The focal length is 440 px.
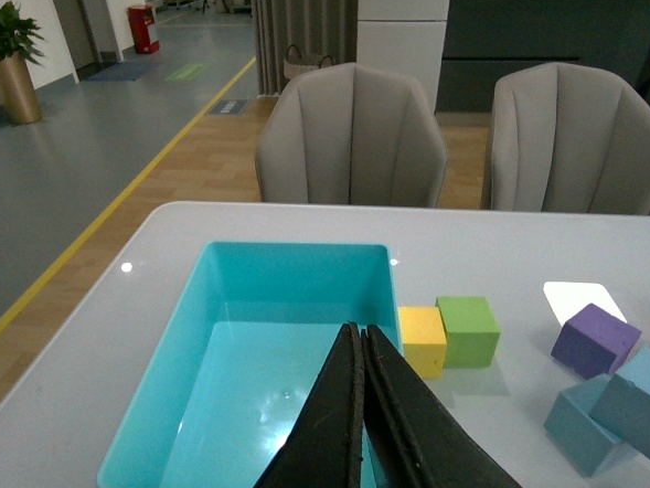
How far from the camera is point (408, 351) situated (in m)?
0.487

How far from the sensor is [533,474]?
1.395 feet

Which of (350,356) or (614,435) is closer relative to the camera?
(350,356)

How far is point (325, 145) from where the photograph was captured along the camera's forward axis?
95.6 cm

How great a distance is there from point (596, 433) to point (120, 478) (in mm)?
413

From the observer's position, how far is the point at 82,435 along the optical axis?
0.461 meters

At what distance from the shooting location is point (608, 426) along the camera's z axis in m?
0.398

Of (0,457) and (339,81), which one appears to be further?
(339,81)

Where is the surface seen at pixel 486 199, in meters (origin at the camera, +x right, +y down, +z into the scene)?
(0.358, -0.099, 0.984)

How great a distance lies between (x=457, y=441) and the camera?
0.212 ft

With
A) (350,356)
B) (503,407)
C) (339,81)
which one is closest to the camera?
(350,356)

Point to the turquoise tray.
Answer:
(153,407)

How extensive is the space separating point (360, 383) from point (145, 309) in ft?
1.999

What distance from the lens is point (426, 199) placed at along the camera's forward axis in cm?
94.9

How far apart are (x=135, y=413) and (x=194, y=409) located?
0.125 metres

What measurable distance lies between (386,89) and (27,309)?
1600 millimetres

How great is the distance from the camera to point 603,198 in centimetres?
97.8

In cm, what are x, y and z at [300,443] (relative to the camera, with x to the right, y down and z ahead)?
(-0.4, 2.9, 6.4)
